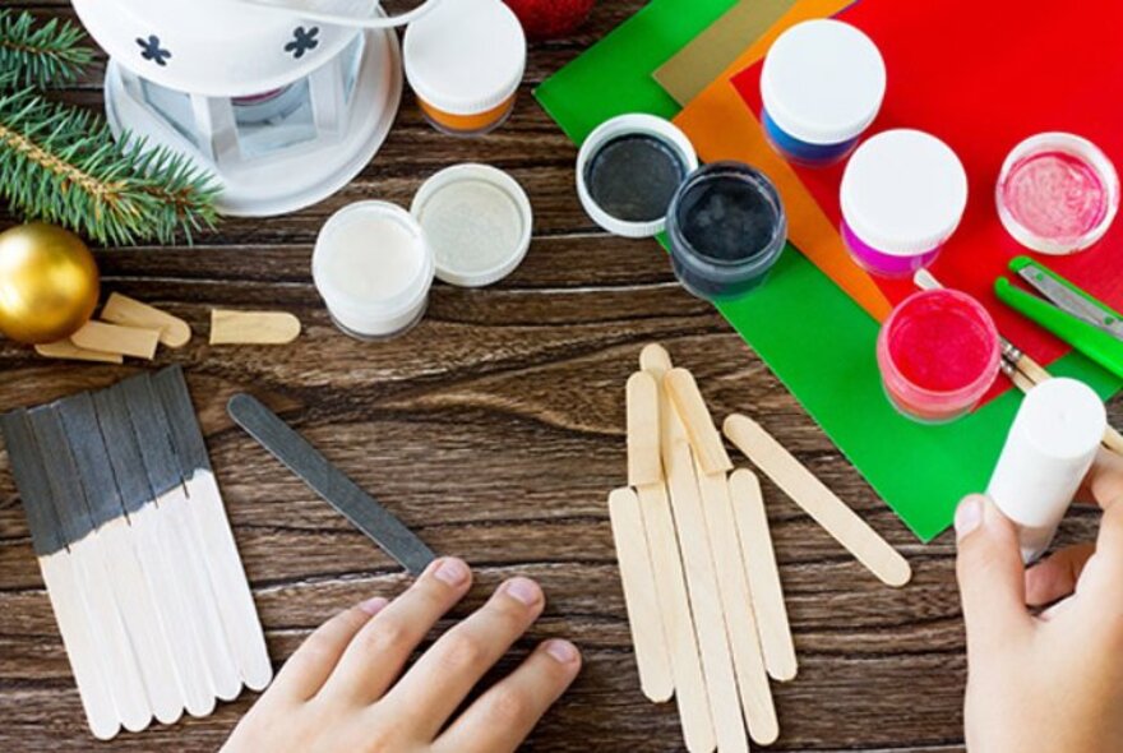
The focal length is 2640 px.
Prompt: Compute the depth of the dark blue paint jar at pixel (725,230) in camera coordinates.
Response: 33.4in.

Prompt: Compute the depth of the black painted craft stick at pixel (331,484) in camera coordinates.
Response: 32.9in.

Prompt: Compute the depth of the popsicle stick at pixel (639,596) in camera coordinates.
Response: 32.7in.

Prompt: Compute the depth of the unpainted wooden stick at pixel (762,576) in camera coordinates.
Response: 32.8in.

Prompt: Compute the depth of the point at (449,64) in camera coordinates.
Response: 33.4in.

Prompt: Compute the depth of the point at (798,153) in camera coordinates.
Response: 34.0in.

